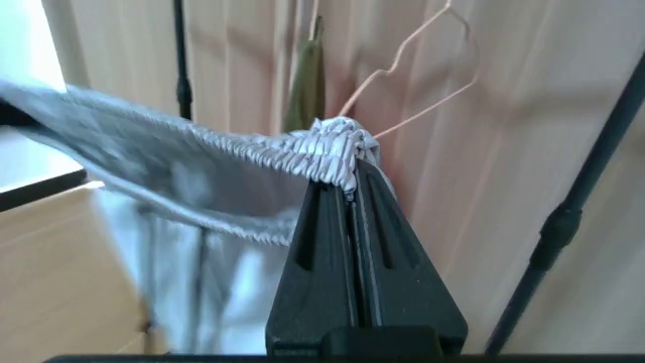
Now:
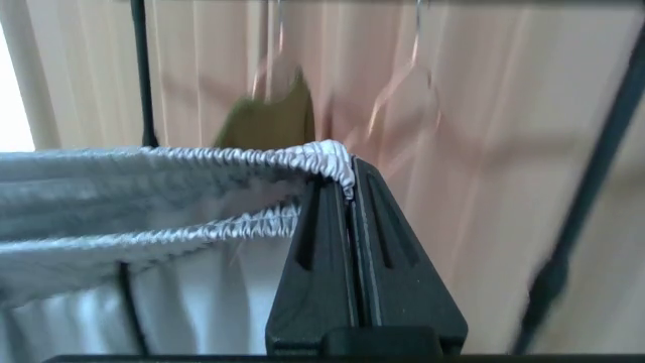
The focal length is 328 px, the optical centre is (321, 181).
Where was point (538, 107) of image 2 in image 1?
[571, 60]
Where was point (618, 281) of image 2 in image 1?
[631, 237]
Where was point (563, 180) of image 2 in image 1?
[588, 136]
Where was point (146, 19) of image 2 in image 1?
out of view
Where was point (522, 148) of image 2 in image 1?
[549, 103]
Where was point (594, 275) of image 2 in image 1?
[607, 231]
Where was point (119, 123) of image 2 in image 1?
[147, 73]
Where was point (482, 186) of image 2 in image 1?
[505, 140]
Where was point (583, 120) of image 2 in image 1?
[616, 74]
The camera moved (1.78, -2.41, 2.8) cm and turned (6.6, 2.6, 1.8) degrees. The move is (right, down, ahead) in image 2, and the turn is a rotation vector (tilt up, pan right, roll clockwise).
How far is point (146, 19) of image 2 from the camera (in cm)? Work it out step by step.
Match in image 1: out of view, so can't triangulate
Depth by eye ≈ 76.1 cm
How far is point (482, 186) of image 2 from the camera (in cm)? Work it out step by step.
Match in image 1: (505, 140)
Lens distortion: small
Without the rotation = (505, 140) rotated by (-6.6, -2.6, -1.8) degrees = (484, 173)
Disparity in y = 173 − 186 = -13 px
Pixels from centre = 173 − 181 = -8 px
Depth = (focal length × move down − pixels from centre × move ahead) ÷ disparity = (328 × (-2.41) − (-8) × 2.8) ÷ (-13) = (-790.48 − (-22.4)) ÷ (-13) = -768.08 ÷ (-13) = 59.1 cm
